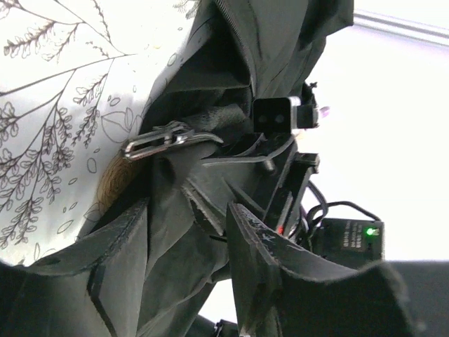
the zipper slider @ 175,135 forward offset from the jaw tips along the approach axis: 4.0 centimetres.
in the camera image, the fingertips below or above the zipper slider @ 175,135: Below.
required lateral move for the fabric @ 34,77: Left.
